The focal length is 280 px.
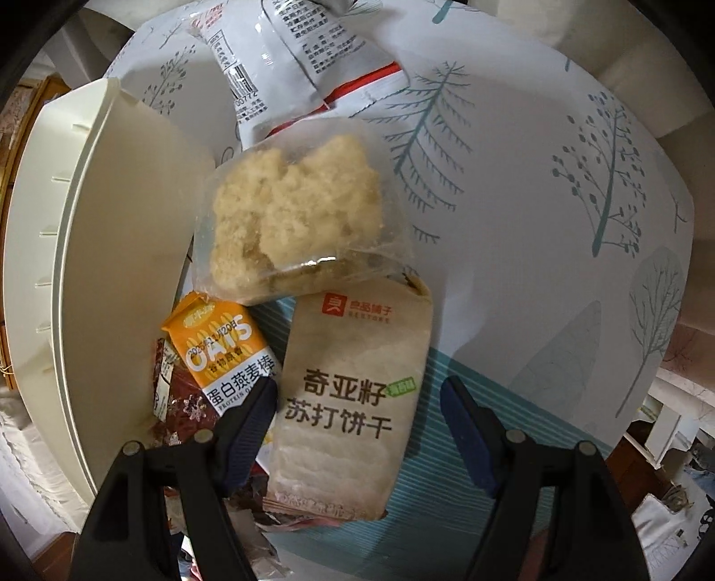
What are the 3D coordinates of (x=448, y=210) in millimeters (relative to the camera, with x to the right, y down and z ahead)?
(38, -42, 109)

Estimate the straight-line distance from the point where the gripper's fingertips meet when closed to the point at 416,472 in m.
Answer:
0.063

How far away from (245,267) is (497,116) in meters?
0.133

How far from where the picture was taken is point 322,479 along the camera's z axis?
0.103m

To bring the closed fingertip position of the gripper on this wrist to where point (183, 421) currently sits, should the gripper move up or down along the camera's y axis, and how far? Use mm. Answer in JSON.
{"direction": "down", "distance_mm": 29}

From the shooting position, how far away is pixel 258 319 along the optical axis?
126mm

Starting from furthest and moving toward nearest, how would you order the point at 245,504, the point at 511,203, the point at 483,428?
the point at 245,504, the point at 511,203, the point at 483,428

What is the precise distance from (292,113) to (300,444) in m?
0.156

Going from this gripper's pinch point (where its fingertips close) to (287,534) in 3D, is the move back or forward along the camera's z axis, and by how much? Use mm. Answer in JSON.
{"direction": "forward", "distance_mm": 27}

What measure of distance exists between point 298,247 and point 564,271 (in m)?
0.120

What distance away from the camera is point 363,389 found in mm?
104

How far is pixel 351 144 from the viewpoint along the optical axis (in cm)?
8.3

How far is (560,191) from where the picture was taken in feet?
0.322

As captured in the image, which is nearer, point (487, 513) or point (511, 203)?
point (511, 203)

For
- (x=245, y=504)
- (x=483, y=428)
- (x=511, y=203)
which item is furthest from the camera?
(x=245, y=504)

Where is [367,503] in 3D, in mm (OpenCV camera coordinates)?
(3, 89, 101)

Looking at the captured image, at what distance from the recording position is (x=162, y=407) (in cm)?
12.7

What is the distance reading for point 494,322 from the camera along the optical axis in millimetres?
113

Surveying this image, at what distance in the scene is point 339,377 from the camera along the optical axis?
0.342 ft

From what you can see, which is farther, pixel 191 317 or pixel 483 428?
pixel 191 317

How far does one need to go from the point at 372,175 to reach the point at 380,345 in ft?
0.203

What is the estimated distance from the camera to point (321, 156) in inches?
3.28

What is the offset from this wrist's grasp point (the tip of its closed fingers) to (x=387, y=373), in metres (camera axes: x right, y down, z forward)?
(0.010, -0.011, -0.026)

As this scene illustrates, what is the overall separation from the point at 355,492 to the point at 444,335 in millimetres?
82

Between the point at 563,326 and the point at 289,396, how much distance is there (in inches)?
5.24

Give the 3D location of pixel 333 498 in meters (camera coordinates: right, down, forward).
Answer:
(-0.012, 0.086, 0.102)
